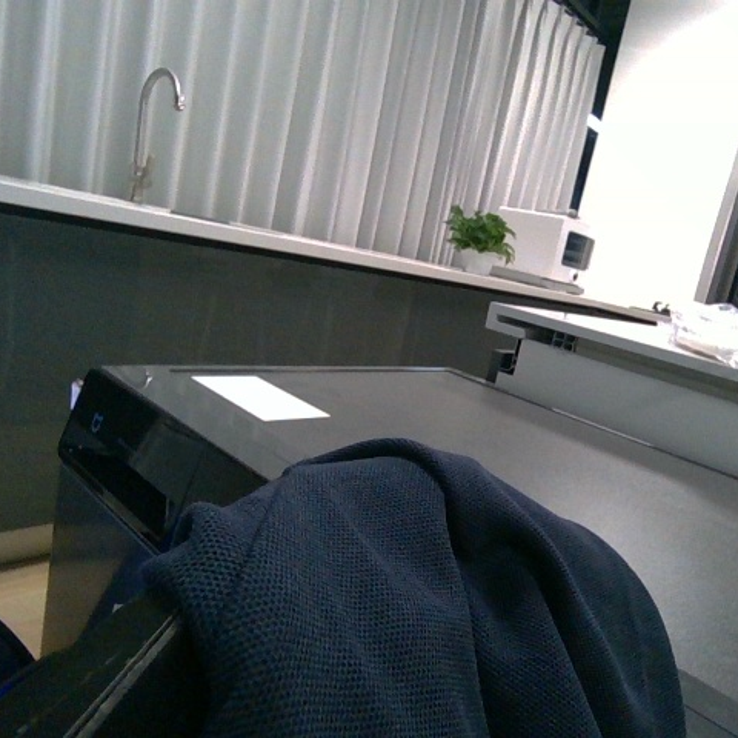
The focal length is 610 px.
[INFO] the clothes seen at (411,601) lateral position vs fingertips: Left: 0.6 in.
